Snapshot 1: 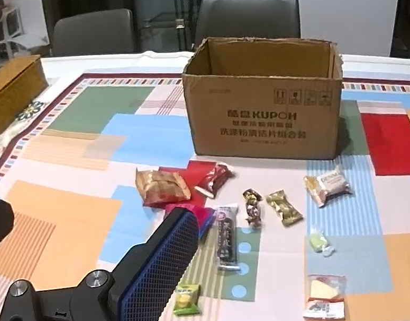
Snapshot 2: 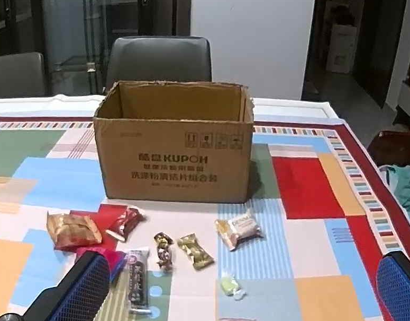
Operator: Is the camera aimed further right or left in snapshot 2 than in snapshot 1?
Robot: Right.
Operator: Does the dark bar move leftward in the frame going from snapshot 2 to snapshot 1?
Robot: No.
